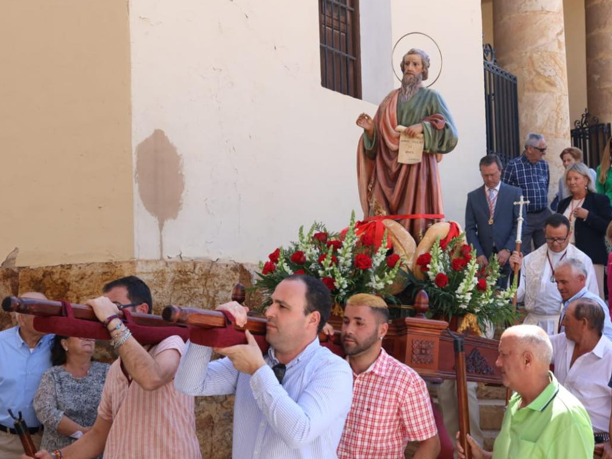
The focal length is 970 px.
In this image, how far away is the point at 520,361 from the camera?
385 cm

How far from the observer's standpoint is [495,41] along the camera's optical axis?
44.5 ft

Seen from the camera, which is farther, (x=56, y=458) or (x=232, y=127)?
(x=232, y=127)

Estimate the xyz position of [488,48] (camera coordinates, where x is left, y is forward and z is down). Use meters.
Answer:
(-2.38, 12.61, -2.36)

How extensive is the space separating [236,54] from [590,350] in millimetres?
3771

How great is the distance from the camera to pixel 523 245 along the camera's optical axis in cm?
938

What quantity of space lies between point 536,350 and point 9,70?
16.0ft

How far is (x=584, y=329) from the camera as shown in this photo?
5.21 meters

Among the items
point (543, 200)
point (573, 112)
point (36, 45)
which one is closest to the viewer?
point (36, 45)

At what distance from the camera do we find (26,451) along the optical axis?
3972 mm

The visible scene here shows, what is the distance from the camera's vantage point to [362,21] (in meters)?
10.0

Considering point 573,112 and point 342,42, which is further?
point 573,112

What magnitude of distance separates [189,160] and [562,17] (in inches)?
306

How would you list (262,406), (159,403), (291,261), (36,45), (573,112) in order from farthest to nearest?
(573,112), (36,45), (291,261), (159,403), (262,406)

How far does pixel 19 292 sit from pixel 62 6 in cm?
206

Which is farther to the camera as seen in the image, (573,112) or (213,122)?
(573,112)

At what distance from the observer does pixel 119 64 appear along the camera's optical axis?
6.72 metres

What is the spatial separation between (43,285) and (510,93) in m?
8.07

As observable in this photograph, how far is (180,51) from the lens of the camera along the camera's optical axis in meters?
7.08

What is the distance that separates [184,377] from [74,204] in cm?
359

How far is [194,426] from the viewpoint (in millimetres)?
4169

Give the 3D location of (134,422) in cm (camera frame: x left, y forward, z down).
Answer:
(71, 409, 81)

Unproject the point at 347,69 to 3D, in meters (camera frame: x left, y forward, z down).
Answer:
(-0.42, 9.76, -1.61)
